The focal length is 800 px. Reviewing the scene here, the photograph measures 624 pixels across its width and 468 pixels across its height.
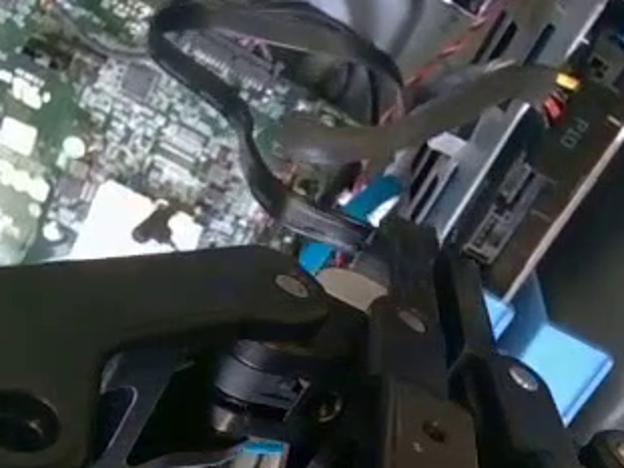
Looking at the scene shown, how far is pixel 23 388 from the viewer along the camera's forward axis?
7.5 centimetres

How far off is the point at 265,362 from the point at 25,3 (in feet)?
0.848

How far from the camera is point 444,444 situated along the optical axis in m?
0.091

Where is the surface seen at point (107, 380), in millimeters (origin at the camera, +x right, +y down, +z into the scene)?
(-23, 16, 90)

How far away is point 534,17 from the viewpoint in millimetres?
210

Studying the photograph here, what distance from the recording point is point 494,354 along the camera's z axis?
0.420 ft

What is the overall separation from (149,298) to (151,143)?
245 mm

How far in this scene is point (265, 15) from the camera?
297 millimetres

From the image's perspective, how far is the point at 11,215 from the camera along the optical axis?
35.4 centimetres

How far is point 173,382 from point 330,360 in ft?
0.069

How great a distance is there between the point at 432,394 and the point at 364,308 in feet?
0.087

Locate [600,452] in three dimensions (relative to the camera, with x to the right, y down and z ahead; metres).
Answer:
(0.042, 0.032, 0.111)

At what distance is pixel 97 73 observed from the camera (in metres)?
0.325

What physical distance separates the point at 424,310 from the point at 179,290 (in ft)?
0.138

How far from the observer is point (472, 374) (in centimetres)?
12.6

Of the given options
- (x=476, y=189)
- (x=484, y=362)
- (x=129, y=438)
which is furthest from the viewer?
(x=476, y=189)

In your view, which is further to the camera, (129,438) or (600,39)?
(600,39)

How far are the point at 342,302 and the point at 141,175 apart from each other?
22.9 centimetres

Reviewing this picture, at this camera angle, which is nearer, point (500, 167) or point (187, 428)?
point (187, 428)

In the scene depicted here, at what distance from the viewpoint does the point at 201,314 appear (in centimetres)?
9.8

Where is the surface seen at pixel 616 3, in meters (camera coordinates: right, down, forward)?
(0.064, -0.049, 0.166)

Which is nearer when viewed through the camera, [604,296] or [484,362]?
[484,362]

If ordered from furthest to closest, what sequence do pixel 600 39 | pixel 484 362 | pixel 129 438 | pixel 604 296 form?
1. pixel 604 296
2. pixel 600 39
3. pixel 484 362
4. pixel 129 438
